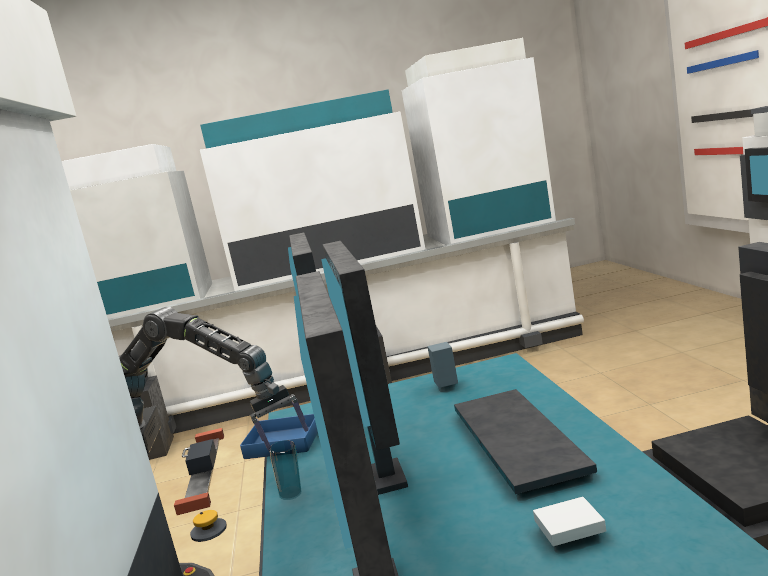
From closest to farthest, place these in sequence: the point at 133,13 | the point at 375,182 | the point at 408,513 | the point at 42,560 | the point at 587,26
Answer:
the point at 42,560 → the point at 408,513 → the point at 375,182 → the point at 133,13 → the point at 587,26

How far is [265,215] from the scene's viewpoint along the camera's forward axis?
15.452 ft

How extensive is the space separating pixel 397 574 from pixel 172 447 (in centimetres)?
344.8

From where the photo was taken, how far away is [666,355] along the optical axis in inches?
175.18

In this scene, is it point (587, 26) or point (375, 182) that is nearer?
point (375, 182)

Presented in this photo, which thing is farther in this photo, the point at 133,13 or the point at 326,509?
the point at 133,13

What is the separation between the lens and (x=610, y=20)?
6273 mm

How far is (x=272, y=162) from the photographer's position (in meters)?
4.650

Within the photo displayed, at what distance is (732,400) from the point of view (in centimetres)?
365.3

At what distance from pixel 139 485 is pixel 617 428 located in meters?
2.744

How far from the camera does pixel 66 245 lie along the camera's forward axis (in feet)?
4.892

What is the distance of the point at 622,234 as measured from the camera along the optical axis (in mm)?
6959

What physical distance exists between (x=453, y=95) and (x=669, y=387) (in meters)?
2.483

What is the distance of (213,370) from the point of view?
4.824 meters

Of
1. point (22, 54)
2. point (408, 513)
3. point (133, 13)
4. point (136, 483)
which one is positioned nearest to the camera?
point (22, 54)

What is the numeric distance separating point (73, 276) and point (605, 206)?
657.0 centimetres

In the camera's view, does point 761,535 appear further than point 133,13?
No

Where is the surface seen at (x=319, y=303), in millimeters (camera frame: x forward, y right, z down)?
(1252, -124, 30)

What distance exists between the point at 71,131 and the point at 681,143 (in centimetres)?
555.6

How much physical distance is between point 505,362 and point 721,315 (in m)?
3.095

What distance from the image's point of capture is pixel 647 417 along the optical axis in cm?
365.0

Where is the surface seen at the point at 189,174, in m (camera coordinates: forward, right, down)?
(6.598, -1.963, -1.146)

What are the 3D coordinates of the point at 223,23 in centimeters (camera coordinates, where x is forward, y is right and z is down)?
(639.3, -157.0, -258.7)
